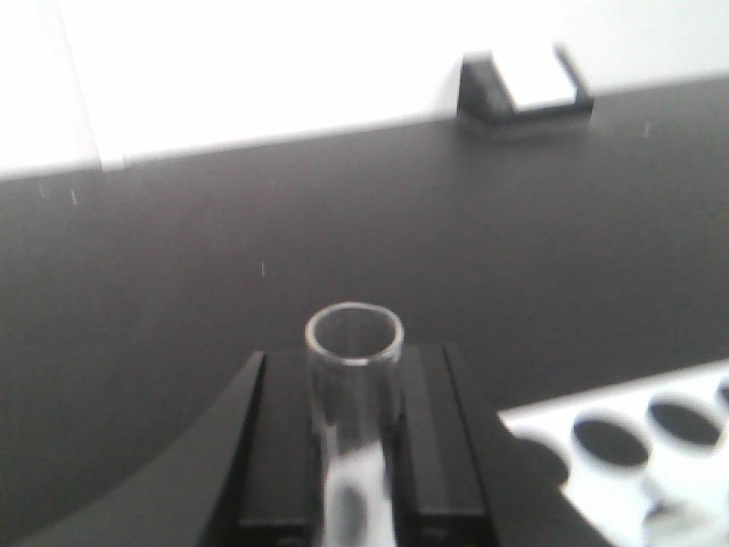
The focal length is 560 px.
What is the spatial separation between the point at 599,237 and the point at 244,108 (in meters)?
0.406

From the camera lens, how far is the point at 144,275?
0.431 metres

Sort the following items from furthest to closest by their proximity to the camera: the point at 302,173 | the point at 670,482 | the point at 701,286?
the point at 302,173 > the point at 701,286 > the point at 670,482

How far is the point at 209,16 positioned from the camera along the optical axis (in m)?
0.590

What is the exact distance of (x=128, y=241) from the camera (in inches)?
18.73

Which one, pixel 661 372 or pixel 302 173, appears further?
pixel 302 173

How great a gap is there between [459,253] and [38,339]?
30.6 cm

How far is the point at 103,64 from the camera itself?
22.58 inches

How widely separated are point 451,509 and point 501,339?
0.296 meters

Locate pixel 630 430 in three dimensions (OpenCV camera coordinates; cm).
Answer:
(8.9, 5.8, 18.3)

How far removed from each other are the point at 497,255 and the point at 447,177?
0.153m

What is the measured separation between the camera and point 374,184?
0.565 m

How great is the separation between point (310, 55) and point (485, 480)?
0.627m

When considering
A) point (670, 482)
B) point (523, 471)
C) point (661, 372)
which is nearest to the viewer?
point (523, 471)

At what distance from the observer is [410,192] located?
0.548 metres

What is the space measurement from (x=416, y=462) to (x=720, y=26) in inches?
38.58

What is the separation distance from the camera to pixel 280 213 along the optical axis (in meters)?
0.514

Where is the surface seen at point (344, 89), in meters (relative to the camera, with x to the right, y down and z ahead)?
(-0.009, -0.193, 0.681)

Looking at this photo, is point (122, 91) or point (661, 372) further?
point (122, 91)

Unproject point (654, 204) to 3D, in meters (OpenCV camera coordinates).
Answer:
(0.274, -0.040, 0.515)

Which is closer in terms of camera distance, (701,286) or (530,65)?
(701,286)

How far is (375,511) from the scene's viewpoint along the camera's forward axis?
99mm

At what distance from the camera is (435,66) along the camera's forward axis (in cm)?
70.8
